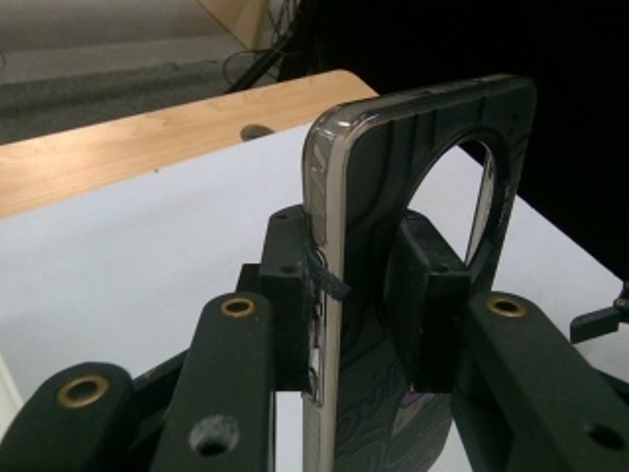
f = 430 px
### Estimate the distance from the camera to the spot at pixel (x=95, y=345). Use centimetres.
29.0 cm

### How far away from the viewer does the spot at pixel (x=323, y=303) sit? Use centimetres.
8.6 cm

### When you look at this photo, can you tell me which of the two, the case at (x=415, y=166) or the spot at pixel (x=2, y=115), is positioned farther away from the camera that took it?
the spot at pixel (x=2, y=115)

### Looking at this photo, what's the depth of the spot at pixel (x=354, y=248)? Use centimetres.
8.5 cm

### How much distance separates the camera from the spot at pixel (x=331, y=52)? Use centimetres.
155.1 cm

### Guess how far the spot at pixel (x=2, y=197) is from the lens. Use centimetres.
35.9 cm

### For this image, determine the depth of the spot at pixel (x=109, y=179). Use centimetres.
40.7 cm

